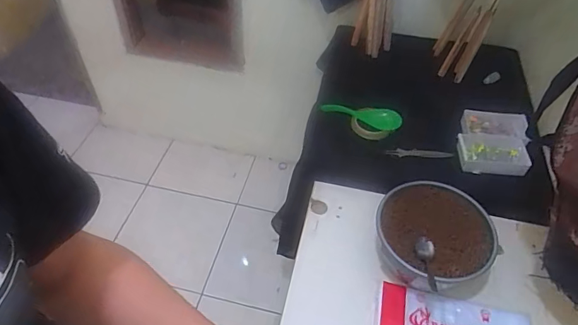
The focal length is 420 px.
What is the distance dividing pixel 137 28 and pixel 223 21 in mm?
354

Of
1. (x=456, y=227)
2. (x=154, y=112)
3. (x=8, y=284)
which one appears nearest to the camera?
(x=8, y=284)

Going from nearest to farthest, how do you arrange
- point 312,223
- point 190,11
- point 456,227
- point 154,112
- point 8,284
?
point 8,284 → point 456,227 → point 312,223 → point 190,11 → point 154,112

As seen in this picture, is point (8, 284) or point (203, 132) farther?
point (203, 132)

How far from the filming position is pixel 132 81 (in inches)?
71.05

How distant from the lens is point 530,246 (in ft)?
2.800

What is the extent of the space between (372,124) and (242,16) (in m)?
0.782

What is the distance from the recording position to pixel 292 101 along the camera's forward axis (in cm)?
168.3

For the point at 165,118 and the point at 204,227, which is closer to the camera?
the point at 204,227

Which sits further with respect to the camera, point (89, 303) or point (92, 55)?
point (92, 55)

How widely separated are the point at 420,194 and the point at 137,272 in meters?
0.564

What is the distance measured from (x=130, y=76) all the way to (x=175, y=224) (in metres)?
0.662

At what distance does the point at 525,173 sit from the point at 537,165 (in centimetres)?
2.9

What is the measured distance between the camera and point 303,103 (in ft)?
5.471

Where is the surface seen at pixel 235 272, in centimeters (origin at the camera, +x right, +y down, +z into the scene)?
(-20.2, 41.1, 158.5)

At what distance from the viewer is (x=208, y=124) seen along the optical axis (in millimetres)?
1872

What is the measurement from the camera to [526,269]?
809mm

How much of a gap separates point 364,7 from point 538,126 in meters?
0.775

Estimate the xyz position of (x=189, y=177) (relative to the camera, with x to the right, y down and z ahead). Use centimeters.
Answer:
(-43.1, 6.5, 182.4)

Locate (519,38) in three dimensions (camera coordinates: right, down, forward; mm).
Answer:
(699, -376, 1299)

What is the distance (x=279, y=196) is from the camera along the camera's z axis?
1.777m

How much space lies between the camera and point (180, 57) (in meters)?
1.751

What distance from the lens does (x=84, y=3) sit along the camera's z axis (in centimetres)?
155.1
